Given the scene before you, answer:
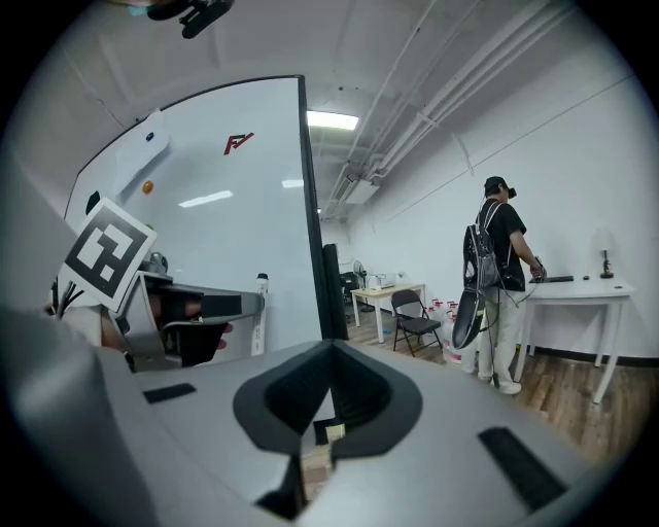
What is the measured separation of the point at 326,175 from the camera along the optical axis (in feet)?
11.293

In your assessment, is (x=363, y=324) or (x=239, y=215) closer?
(x=239, y=215)

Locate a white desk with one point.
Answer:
[577, 292]

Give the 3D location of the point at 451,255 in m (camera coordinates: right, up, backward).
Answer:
(1.694, 0.103, -1.889)

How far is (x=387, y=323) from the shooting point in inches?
108.85

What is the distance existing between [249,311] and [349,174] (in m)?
3.663

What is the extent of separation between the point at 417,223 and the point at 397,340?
77.16 inches

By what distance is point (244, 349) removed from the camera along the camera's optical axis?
207 millimetres

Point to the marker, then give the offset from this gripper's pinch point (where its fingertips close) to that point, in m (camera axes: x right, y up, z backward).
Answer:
[258, 335], offset (-0.075, -0.028, -0.051)

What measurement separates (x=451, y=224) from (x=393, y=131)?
1.953 m

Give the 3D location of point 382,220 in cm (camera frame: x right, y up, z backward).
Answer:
(120.5, 100.6, -353.2)

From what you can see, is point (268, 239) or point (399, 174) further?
point (399, 174)

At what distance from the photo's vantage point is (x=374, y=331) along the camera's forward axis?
2520 millimetres

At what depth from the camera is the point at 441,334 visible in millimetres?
1558

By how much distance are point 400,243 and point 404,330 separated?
6.150 ft

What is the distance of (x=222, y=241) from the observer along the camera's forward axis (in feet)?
0.747

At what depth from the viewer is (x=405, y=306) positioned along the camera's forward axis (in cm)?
263.5

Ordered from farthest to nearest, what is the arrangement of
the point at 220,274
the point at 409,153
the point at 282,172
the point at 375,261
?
the point at 375,261 → the point at 409,153 → the point at 282,172 → the point at 220,274

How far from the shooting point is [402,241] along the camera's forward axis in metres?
2.932

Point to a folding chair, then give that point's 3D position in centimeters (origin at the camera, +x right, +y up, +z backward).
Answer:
(418,319), at (110.4, -72.1, -177.1)
